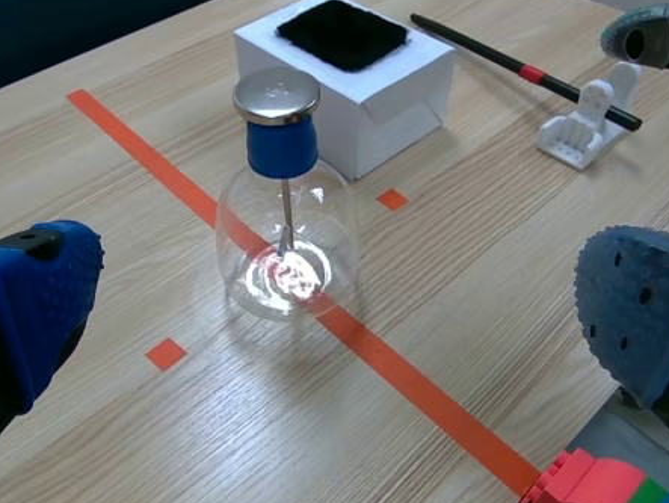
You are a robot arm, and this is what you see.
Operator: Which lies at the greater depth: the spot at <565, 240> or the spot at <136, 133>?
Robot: spot at <136, 133>
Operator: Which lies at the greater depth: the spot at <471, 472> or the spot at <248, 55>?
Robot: spot at <248, 55>
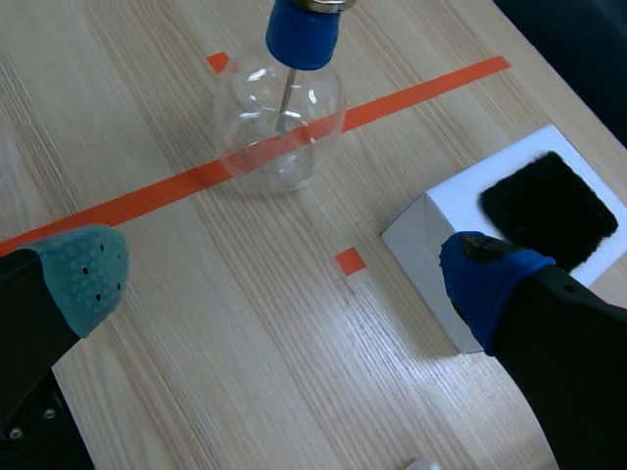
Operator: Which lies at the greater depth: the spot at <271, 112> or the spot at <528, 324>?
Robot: spot at <271, 112>
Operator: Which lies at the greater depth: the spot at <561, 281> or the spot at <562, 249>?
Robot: spot at <562, 249>
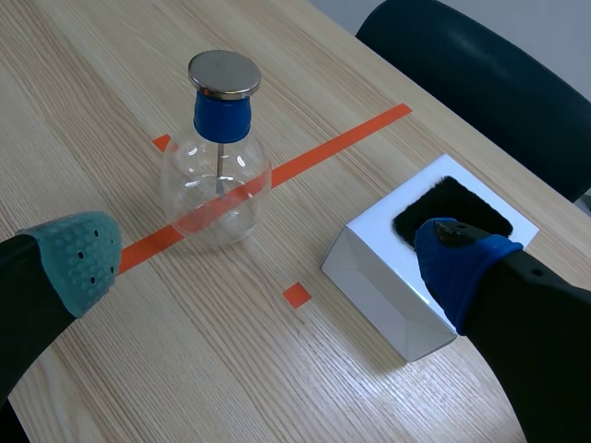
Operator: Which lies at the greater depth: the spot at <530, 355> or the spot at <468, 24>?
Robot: spot at <468, 24>
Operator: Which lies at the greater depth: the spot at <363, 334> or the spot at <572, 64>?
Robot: spot at <572, 64>
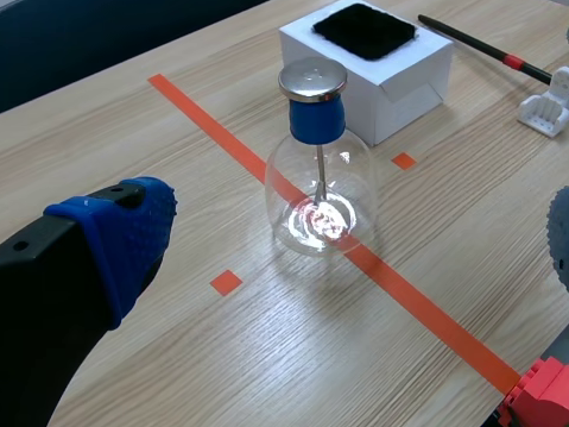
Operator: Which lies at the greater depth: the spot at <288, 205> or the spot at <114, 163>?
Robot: spot at <114, 163>
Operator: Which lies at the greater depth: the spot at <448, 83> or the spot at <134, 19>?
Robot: spot at <134, 19>
